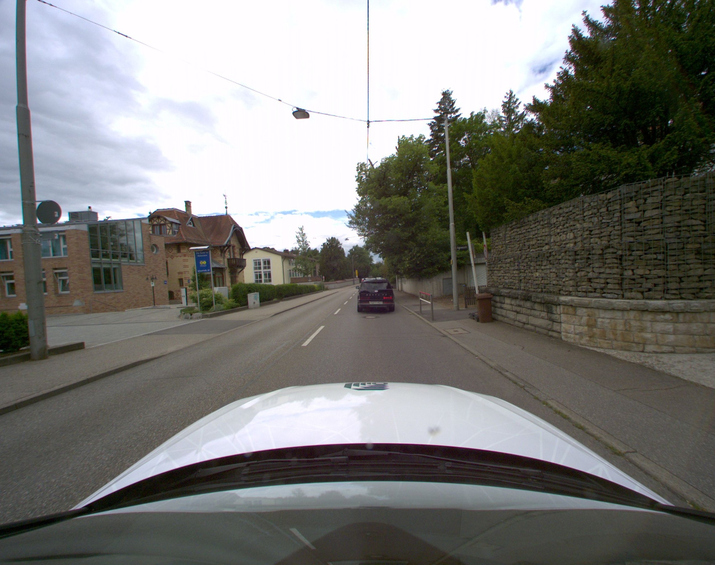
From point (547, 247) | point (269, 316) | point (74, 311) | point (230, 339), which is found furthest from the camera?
point (74, 311)

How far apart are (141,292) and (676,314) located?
2957 cm

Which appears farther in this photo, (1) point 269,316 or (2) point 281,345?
(1) point 269,316

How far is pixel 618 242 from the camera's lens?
192 inches

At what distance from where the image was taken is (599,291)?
511cm

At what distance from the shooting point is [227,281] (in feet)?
110

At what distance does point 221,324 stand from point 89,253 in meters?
14.3

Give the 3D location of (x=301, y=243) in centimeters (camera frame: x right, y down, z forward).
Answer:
(-1490, -895, 6535)

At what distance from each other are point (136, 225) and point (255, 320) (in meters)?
18.0

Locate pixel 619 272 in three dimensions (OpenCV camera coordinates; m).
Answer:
(4.64, -0.15, 4.82)

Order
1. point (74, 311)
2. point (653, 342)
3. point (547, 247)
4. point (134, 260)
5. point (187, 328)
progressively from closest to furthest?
1. point (653, 342)
2. point (547, 247)
3. point (187, 328)
4. point (74, 311)
5. point (134, 260)

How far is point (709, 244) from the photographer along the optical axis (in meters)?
4.25

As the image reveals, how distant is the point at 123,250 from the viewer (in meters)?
24.6

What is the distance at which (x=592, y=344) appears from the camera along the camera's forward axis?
508cm

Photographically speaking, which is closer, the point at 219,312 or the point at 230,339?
the point at 230,339

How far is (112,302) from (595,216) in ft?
89.9

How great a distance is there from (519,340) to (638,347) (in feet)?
6.24

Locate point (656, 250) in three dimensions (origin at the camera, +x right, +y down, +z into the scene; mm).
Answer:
(4951, -514, 4509)

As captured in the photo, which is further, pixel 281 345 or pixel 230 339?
pixel 230 339

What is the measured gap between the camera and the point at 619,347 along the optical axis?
4.77 metres

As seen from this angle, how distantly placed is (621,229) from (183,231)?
1370 inches

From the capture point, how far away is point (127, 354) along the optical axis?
7.02 m

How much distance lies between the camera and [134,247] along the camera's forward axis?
24744 mm
